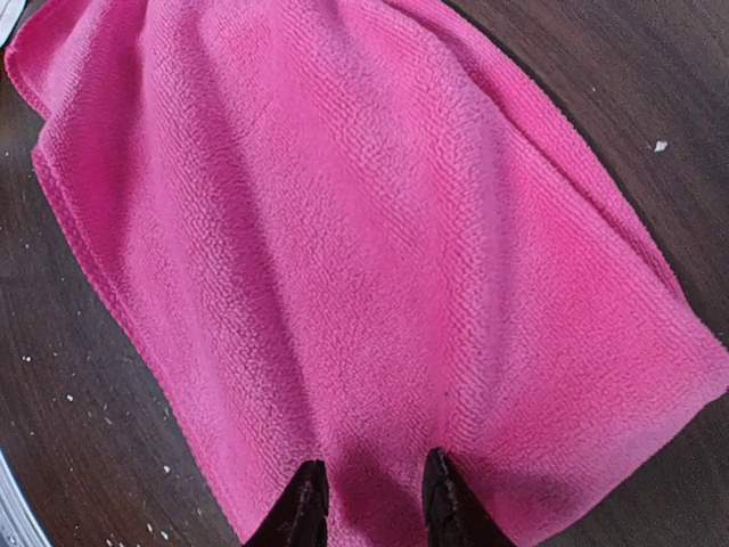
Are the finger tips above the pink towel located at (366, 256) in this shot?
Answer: No.
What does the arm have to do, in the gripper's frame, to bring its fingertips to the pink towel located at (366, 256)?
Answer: 0.003 m to the left, 0.051 m up and 0.029 m forward in the hand's frame.
